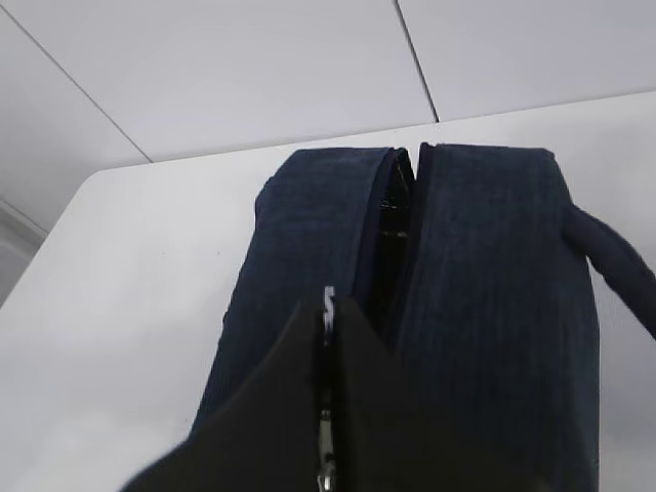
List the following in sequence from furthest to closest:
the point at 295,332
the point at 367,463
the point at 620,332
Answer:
the point at 620,332 > the point at 295,332 > the point at 367,463

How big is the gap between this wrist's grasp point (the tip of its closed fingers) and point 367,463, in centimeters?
6.1

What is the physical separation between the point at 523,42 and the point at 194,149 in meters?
0.40

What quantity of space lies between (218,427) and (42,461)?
49.7 cm

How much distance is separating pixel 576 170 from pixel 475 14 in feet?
0.47

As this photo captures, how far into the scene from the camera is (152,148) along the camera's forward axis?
0.65 metres

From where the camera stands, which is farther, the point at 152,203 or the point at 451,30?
the point at 152,203

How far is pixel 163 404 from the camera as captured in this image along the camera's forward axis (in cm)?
43.7

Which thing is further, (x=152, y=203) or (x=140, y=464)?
(x=152, y=203)

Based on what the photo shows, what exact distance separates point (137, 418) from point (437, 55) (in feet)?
1.33

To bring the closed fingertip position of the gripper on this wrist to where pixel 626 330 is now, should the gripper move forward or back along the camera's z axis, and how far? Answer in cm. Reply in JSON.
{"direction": "forward", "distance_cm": 19.6}

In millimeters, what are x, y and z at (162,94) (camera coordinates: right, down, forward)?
(-185, -146, 557)

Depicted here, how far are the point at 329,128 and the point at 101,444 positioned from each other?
0.37 meters

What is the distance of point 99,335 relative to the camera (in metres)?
0.52

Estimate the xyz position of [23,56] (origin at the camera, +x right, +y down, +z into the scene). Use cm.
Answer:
(-33.8, -18.8, 55.7)

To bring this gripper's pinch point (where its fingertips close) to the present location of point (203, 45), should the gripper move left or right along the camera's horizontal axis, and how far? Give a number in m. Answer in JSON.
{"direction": "left", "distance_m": 0.120}

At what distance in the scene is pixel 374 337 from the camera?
0.317 ft

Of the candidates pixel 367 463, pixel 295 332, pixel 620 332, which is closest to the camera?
pixel 367 463

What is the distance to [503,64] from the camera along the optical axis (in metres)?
0.42

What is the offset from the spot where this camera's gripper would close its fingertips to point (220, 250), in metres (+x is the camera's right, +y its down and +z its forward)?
(-0.111, -0.002, 0.398)

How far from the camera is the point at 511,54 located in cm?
41.4

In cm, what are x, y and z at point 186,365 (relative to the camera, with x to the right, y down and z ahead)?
(-12.9, 12.3, 45.1)

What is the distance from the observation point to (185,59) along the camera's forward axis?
506mm

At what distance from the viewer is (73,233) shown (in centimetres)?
66.2

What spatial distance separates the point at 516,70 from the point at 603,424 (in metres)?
0.28

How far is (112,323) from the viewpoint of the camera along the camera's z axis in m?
0.53

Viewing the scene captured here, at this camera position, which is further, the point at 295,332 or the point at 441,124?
the point at 441,124
